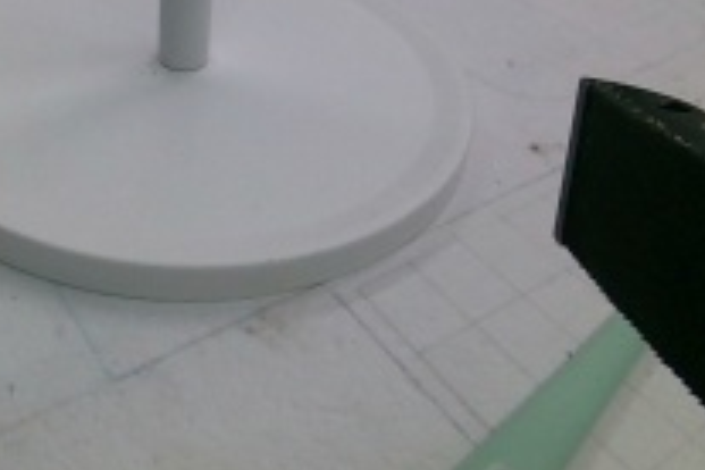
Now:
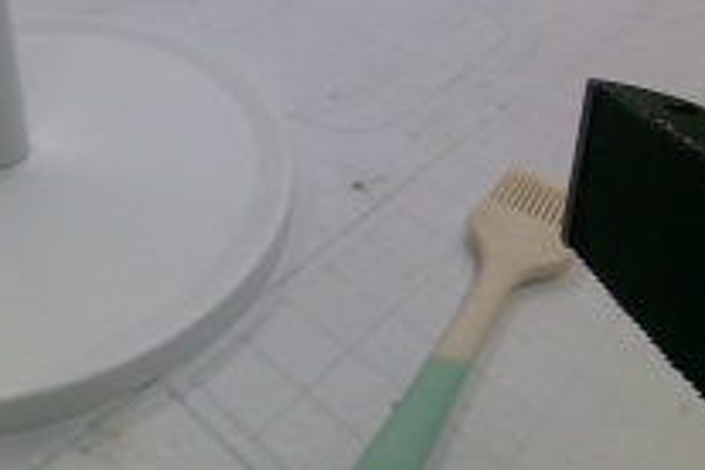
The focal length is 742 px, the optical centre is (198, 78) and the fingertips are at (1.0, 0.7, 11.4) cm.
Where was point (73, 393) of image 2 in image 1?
[240, 276]
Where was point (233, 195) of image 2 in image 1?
[408, 132]
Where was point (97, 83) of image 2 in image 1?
[272, 13]
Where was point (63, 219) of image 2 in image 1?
[237, 124]
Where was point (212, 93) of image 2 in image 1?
[388, 39]
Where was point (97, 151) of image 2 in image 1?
[272, 71]
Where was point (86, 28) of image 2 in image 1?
out of view
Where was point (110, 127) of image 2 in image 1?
[285, 53]
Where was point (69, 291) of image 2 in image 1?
[242, 187]
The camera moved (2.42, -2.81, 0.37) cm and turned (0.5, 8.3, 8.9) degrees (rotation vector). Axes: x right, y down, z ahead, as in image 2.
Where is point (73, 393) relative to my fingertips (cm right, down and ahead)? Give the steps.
In image 1: (240, 276)
Lens distortion: small
Without the rotation = (240, 276) rotated by (-0.5, -8.3, -8.9) degrees = (163, 282)
Disparity in y = 282 - 393 = -111 px
Pixels from centre = 282 - 78 = 204 px
Depth = (focal length * move down - pixels from centre * move ahead) / disparity = (742 * (-2.81) - 204 * 0.37) / (-111) = (-2085.02 - 75.48) / (-111) = -2160.5 / (-111) = 19.5 cm
Right of the camera = (x - centre x) * depth / focal length = (73 - 198) * 19.5 / 742 = -3.3 cm
Down from the camera = (y - centre y) * depth / focal length = (393 - 78) * 19.5 / 742 = 8.3 cm
From the fingertips = (right, down, depth) - fingertips = (-3.3, 8.3, 19.5) - (1.0, 0.7, 11.4) = (-4.3, 7.6, 8.1) cm
Is that point where the fingertips would close? no
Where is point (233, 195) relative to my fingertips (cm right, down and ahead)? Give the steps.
In image 1: (408, 132)
Lens distortion: small
Without the rotation = (408, 132) rotated by (-0.5, -8.3, -8.9) degrees = (302, 113)
Disparity in y = 113 - 195 = -82 px
Pixels from centre = 113 - 78 = 35 px
Depth = (focal length * move down - pixels from centre * move ahead) / disparity = (742 * (-2.81) - 35 * 0.37) / (-82) = (-2085.02 - 12.95) / (-82) = -2097.97 / (-82) = 25.6 cm
Right of the camera = (x - centre x) * depth / focal length = (233 - 198) * 25.6 / 742 = 1.2 cm
Down from the camera = (y - centre y) * depth / focal length = (195 - 78) * 25.6 / 742 = 4.0 cm
From the fingertips = (right, down, depth) - fingertips = (1.2, 4.0, 25.6) - (1.0, 0.7, 11.4) = (0.2, 3.3, 14.2) cm
Is that point where the fingertips would close? no
